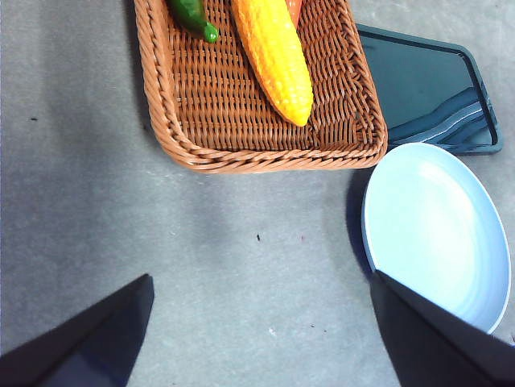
> gripper to the corn @ x=273, y=52 move?? left right up down fwd back
Roughly is fine.
Looks like 0.01 metres right, 0.07 metres up and 0.22 metres forward.
> gripper to the basket @ x=242, y=121 move?? left right up down fwd back
Roughly is fine.
Looks like 0.02 metres left, 0.02 metres up and 0.22 metres forward.
